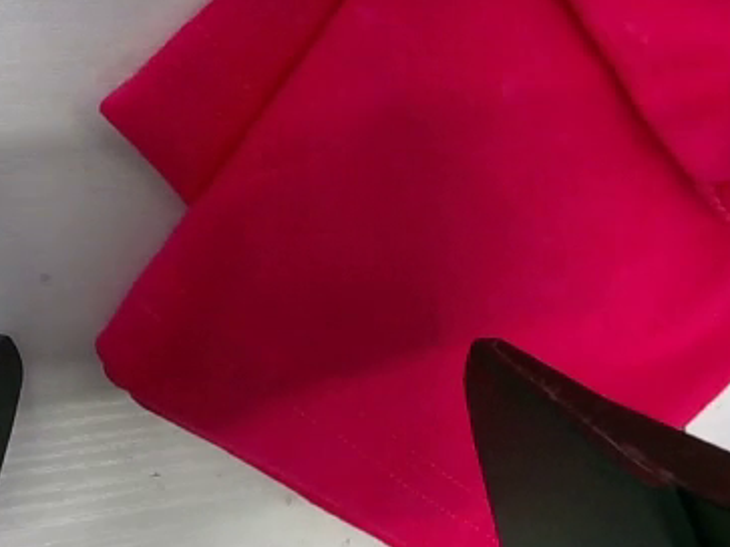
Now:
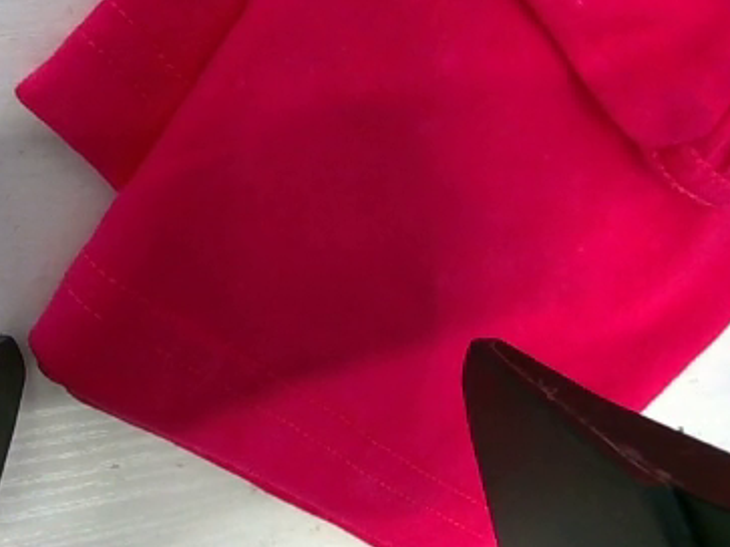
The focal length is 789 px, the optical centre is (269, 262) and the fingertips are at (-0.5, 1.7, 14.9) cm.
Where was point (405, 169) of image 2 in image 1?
[460, 190]
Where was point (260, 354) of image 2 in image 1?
[308, 364]
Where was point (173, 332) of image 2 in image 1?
[230, 342]
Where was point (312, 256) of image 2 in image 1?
[366, 269]
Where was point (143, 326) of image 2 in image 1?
[202, 336]
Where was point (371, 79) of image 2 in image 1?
[435, 103]
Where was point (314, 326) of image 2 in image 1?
[361, 337]
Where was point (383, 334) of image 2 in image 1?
[425, 347]
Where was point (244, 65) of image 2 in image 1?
[318, 87]
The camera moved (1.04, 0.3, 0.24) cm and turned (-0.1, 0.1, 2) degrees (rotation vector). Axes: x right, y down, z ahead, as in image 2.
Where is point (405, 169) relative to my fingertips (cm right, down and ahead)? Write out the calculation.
Match in image 1: (460, 190)
Lens distortion: small
With the camera's turn undone = (460, 190) rotated by (0.1, -0.1, -2) degrees = (456, 182)
Disparity in x = 456 - 405 = 51 px
Pixels from centre = 456 - 269 = 187 px
Depth = (focal length × move right - pixels from centre × move ahead) / disparity = (789 × 1.04 - 187 × 0.24) / 51 = (820.56 - 44.88) / 51 = 775.68 / 51 = 15.2 cm
Right of the camera = (x - centre x) × depth / focal length = (405 - 269) × 15.2 / 789 = 2.6 cm
Down from the camera = (y - centre y) × depth / focal length = (169 - 262) × 15.2 / 789 = -1.8 cm
From the fingertips = (right, down, depth) - fingertips = (2.6, -1.8, 15.2) - (-0.5, 1.7, 14.9) = (3.1, -3.5, 0.3) cm
If I closed now, would that point be between the fingertips? no
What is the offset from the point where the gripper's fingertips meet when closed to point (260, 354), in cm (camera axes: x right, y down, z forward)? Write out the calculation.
Match in image 1: (308, 364)
Lens distortion: small
With the camera's turn undone = (308, 364) rotated by (0.1, -0.1, -2) degrees = (310, 361)
Disparity in x = 310 - 260 = 50 px
Pixels from centre = 310 - 269 = 41 px
Depth = (focal length × move right - pixels from centre × move ahead) / disparity = (789 × 1.04 - 41 × 0.24) / 50 = (820.56 - 9.84) / 50 = 810.72 / 50 = 16.2 cm
Right of the camera = (x - centre x) × depth / focal length = (260 - 269) × 16.2 / 789 = -0.2 cm
Down from the camera = (y - centre y) × depth / focal length = (354 - 262) × 16.2 / 789 = 1.9 cm
From the fingertips = (right, down, depth) - fingertips = (-0.2, 1.9, 16.2) - (-0.5, 1.7, 14.9) = (0.3, 0.2, 1.3) cm
If I closed now, would that point be between the fingertips? maybe
